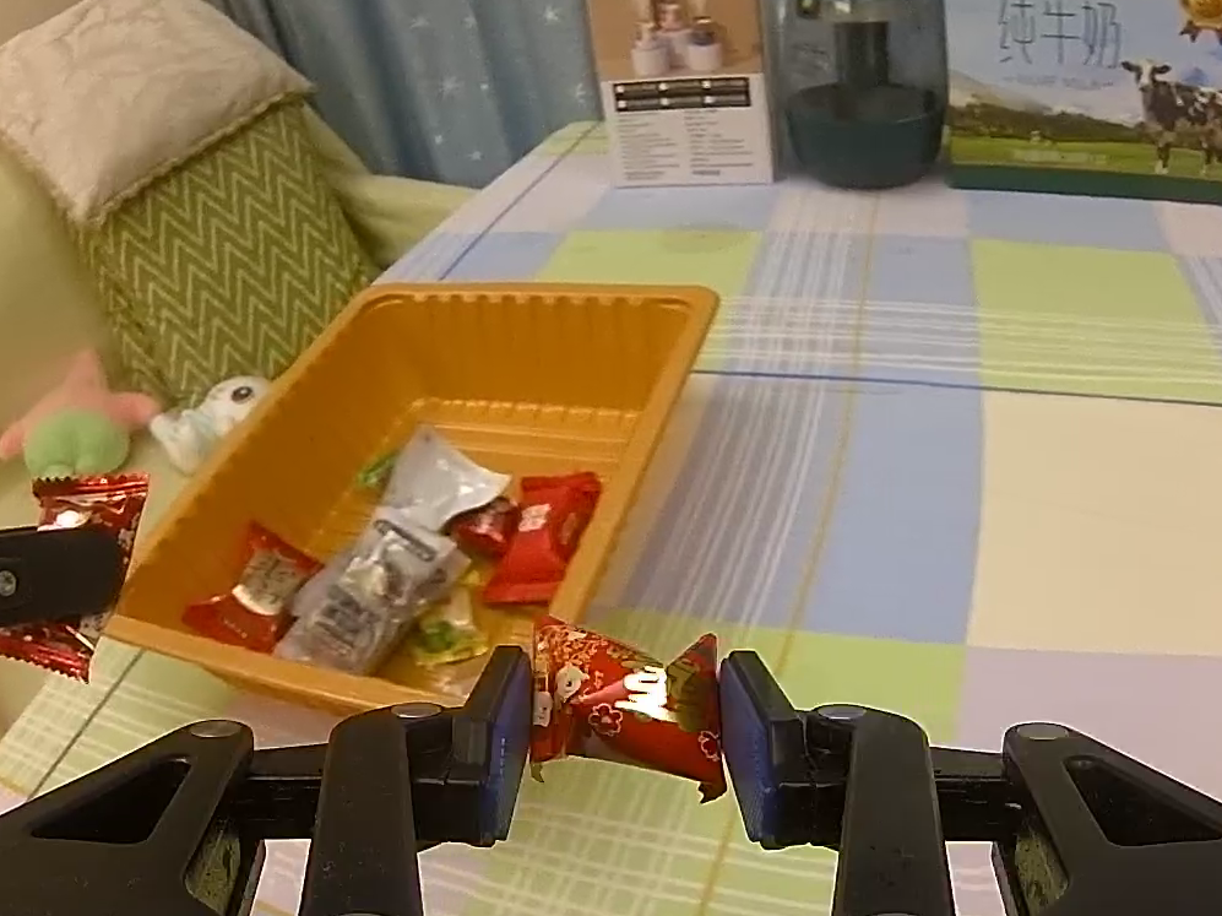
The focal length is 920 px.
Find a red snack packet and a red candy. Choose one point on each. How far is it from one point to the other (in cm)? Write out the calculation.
Red snack packet: at (113, 497), depth ≈ 19.8 cm
Red candy: at (555, 509), depth ≈ 40.1 cm
Offset in the image plane ≈ 9.5 cm
Depth offset = 40.1 − 19.8 = 20.3 cm
Total distance = √(offset in the image plane² + depth offset²) = √(9.5² + 20.3²) = 22.4 cm
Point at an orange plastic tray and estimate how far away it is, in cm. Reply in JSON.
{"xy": [528, 375], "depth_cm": 51.0}
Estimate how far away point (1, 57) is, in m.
1.051
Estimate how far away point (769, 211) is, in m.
0.672
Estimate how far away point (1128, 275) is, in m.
0.531
